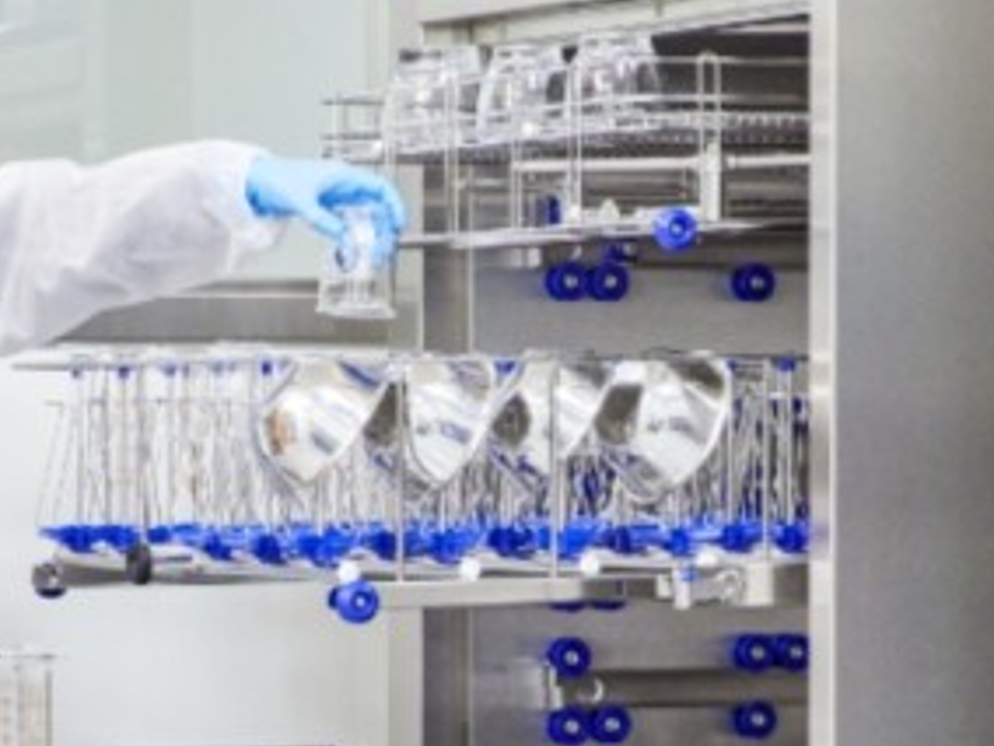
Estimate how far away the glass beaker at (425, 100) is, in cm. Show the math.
Opposite edges: (432, 49), (432, 154)
Actual size ≈ 10.1 cm
Apparent size = 154 - 49 = 105 px
Focal length ≈ 3530 px
Depth = focal length * actual size / apparent size = 3530 * 10.1 / 105 = 339.6 cm
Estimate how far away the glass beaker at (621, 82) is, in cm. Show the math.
Opposite edges: (615, 33), (615, 131)
Actual size ≈ 9.2 cm
Apparent size = 131 - 33 = 98 px
Depth = focal length * actual size / apparent size = 3530 * 9.2 / 98 = 331.4 cm
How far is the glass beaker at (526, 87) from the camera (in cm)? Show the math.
Opposite edges: (520, 43), (520, 140)
Actual size ≈ 9.2 cm
Apparent size = 140 - 43 = 97 px
Depth = focal length * actual size / apparent size = 3530 * 9.2 / 97 = 334.8 cm
